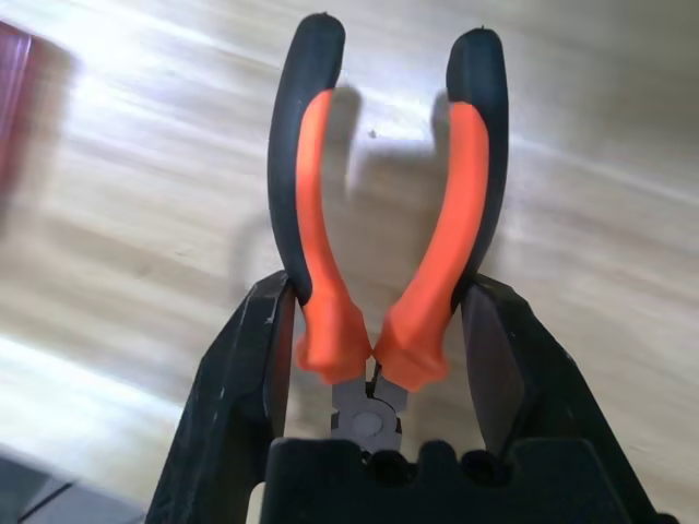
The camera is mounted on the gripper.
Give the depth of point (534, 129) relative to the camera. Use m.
Approximately 0.149m.
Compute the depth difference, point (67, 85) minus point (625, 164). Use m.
Approximately 0.023m.
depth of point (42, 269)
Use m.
Approximately 0.179m.
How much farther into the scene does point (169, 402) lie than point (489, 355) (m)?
Approximately 0.079m.
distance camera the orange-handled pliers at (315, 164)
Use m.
Approximately 0.102m.
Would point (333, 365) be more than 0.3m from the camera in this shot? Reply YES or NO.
NO.
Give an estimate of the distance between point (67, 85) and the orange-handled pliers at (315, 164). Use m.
Approximately 0.131m.
